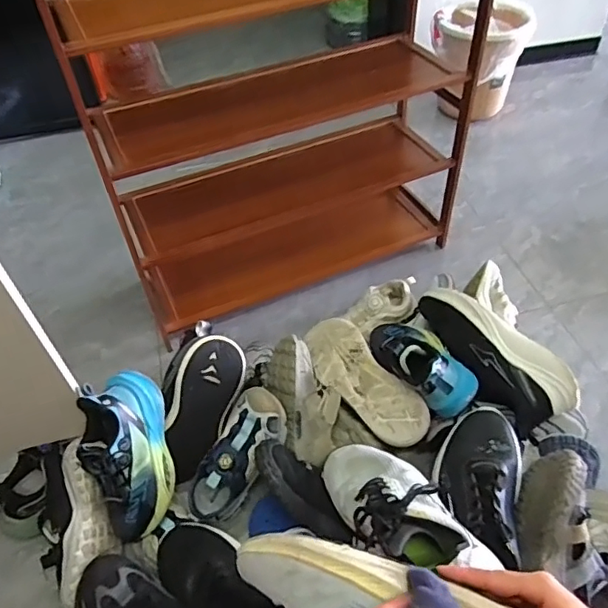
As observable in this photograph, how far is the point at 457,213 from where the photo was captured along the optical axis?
4.233 ft

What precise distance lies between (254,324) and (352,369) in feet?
1.024

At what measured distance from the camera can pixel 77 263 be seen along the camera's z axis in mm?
1212

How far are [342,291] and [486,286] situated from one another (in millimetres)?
295

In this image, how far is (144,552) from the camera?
0.800m

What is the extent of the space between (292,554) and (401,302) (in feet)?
2.158

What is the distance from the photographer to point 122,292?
1204mm

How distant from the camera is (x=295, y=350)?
84.7cm

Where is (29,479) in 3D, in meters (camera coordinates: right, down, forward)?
(-0.422, 0.270, 0.829)

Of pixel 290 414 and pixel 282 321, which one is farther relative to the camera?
pixel 282 321

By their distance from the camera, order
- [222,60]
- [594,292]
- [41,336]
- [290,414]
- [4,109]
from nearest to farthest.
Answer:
[41,336]
[290,414]
[594,292]
[4,109]
[222,60]

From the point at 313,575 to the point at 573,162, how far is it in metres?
1.373

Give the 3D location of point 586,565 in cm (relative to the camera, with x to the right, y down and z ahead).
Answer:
(34.7, 32.2, 66.3)

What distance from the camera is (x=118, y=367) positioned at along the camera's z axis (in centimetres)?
107.9

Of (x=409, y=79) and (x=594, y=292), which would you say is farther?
(x=594, y=292)

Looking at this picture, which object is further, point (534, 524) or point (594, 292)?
point (594, 292)

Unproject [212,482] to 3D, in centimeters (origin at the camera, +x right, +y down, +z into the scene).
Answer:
(-13.3, 26.0, 78.7)

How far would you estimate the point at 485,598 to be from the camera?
0.409 meters

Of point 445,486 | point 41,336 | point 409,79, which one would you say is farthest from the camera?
point 409,79

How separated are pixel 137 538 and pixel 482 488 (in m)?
0.488

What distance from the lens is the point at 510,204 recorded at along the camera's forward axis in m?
1.339

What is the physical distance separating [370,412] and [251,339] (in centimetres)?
32.4

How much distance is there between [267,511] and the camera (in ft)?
2.683
